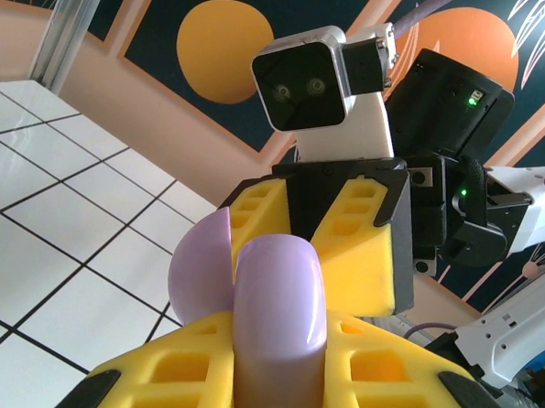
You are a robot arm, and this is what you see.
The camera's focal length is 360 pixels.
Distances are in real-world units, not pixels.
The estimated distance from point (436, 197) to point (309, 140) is 7.1 cm.
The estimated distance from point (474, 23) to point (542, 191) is 43.4 cm.
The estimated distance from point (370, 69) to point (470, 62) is 56.0 cm.
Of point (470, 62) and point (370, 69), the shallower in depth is point (370, 69).
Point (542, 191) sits 28.3 cm from the camera.
